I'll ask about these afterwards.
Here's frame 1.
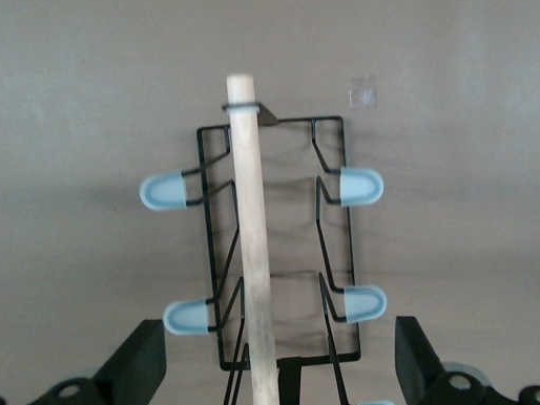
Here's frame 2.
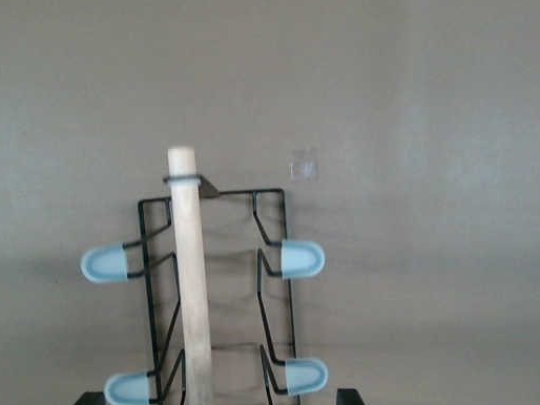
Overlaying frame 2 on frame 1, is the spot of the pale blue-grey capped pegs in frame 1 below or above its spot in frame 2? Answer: above
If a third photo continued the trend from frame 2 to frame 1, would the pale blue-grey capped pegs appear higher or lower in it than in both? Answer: higher
